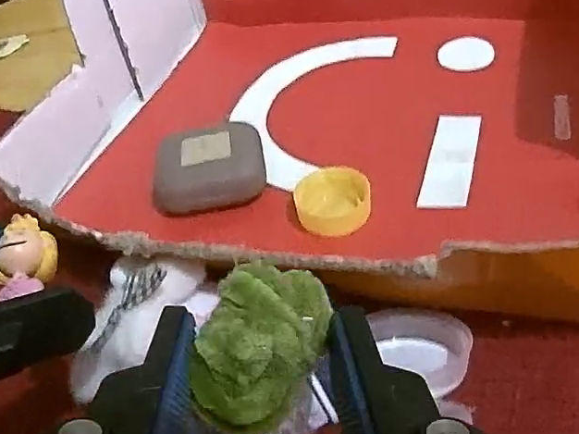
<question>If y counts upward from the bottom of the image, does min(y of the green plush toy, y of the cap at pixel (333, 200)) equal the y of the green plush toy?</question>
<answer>yes</answer>
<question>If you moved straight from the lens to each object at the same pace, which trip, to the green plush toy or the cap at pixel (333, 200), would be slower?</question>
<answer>the cap</answer>
